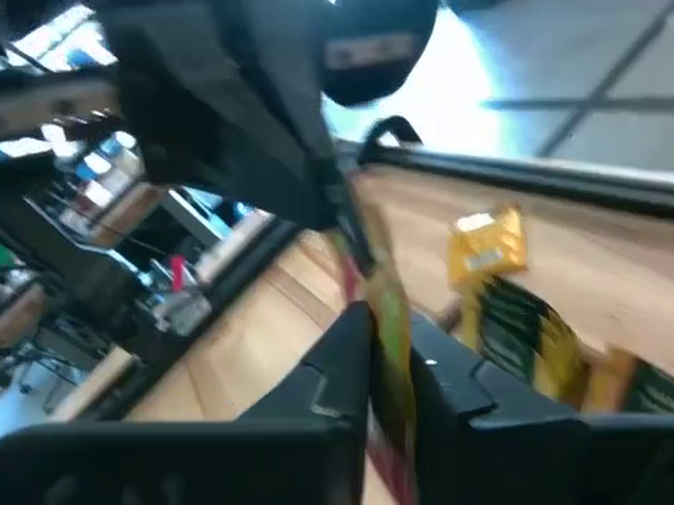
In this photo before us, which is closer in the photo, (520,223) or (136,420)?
(520,223)

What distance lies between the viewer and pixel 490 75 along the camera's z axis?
2430mm

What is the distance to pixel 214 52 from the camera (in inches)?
5.15

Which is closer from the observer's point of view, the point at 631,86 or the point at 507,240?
the point at 507,240

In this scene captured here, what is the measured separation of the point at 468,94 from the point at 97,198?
1.87m

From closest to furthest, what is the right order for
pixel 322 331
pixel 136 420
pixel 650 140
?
pixel 322 331 < pixel 136 420 < pixel 650 140

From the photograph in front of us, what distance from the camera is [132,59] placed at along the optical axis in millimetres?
129

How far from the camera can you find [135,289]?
54.0cm

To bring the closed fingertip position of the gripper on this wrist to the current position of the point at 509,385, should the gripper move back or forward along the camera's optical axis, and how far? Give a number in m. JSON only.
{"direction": "back", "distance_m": 0.042}

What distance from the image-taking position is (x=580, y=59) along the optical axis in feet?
6.65

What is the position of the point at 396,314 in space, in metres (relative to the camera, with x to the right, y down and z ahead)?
(0.012, 0.013, 0.093)

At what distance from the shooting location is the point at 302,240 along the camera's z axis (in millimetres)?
588

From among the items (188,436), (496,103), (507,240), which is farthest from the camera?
(496,103)

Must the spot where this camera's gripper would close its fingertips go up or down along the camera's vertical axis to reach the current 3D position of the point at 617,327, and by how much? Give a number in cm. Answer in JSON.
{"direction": "down", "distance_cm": 2.8}

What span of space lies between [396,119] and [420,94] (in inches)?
93.89

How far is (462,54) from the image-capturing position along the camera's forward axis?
2827 millimetres

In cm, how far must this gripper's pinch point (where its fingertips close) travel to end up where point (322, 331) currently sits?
33.8

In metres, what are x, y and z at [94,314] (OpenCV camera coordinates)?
(-0.262, 0.068, 0.495)

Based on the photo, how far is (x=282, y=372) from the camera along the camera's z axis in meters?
0.44

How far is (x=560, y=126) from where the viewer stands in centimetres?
179.5

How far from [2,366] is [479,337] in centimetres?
181.3

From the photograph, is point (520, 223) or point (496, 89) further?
point (496, 89)

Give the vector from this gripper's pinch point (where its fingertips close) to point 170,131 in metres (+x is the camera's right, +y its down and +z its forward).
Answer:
(-0.065, -0.057, 0.038)

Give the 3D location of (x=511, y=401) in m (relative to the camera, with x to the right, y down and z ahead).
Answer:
(0.024, 0.020, 0.062)

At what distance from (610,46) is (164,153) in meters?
2.36

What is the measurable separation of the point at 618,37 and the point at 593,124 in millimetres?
606

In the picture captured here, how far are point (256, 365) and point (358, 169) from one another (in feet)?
0.98
